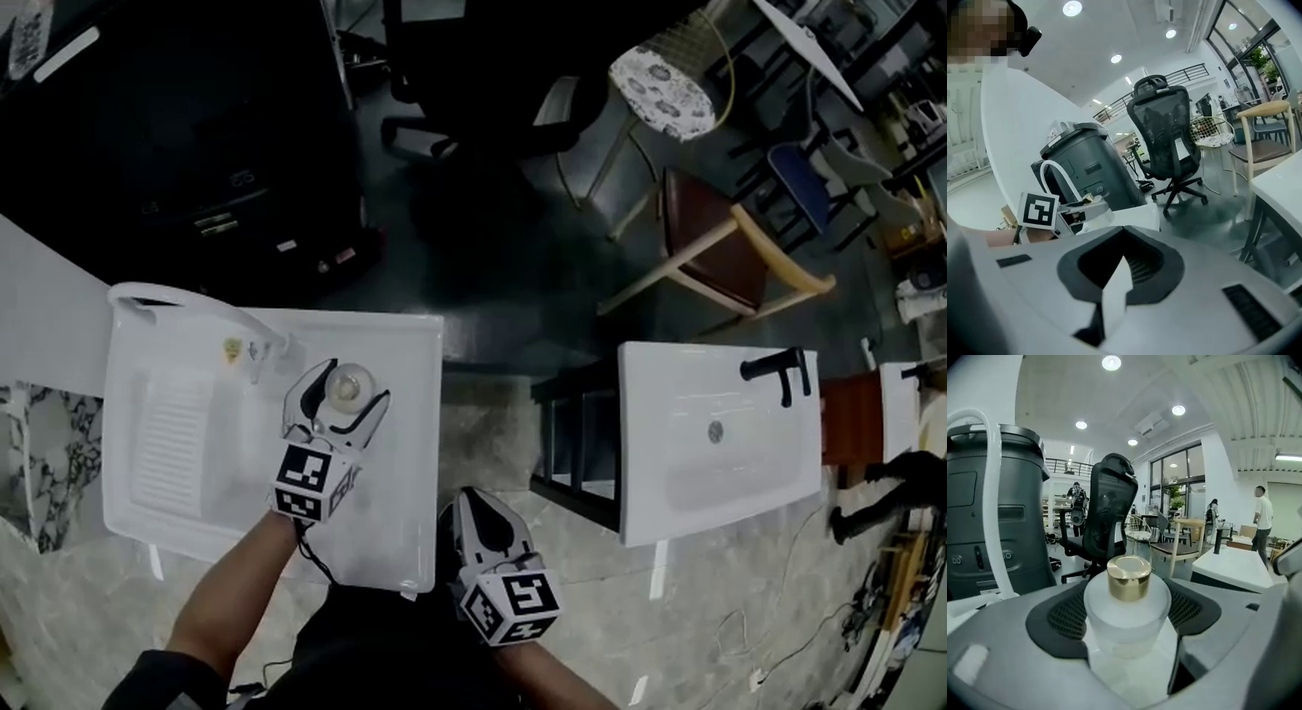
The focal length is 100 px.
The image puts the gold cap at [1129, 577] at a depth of 0.06 m.
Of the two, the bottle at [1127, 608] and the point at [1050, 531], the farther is the point at [1050, 531].
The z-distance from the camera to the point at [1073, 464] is 4.49 m.
